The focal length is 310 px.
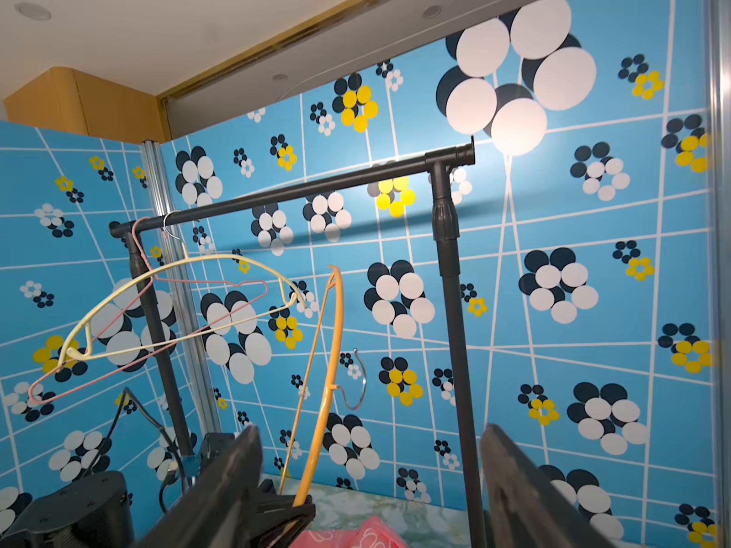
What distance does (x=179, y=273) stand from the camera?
0.916 metres

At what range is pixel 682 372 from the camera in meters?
0.540

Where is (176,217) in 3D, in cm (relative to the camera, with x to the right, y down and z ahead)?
(-32.8, -9.3, 52.5)

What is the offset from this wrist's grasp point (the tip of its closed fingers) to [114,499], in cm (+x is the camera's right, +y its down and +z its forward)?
(-20.6, 12.4, 15.5)

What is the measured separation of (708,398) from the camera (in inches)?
20.98

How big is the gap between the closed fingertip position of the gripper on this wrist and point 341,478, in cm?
90.3

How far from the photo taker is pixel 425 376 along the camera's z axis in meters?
0.713

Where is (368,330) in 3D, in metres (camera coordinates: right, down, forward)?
(0.009, 0.127, 0.745)

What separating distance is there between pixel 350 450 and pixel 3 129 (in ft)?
3.401

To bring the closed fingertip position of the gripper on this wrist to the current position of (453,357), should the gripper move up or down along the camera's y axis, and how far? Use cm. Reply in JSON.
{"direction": "down", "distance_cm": 5.5}

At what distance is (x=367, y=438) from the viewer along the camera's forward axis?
0.804 metres

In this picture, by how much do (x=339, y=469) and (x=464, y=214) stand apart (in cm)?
71.5

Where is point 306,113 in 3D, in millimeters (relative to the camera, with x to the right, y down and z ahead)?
(-136, -349, 702)

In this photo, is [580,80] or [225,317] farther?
[225,317]

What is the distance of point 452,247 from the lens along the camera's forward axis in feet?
1.281

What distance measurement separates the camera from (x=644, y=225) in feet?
1.706

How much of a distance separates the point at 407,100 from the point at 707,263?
57.8 cm

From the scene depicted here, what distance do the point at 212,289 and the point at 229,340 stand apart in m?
0.152

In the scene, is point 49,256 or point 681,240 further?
point 49,256

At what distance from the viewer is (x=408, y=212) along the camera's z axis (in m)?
0.659

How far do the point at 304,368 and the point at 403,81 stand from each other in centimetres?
68.9

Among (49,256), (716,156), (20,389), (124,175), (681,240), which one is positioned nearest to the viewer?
(716,156)

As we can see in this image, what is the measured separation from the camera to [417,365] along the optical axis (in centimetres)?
71.5

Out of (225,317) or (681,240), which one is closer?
(681,240)

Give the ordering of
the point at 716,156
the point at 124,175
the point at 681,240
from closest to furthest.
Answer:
the point at 716,156, the point at 681,240, the point at 124,175

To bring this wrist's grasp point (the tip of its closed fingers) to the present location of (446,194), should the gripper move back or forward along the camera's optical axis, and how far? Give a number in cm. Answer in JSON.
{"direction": "forward", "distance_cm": 28.3}

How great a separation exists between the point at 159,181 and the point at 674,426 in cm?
130.0
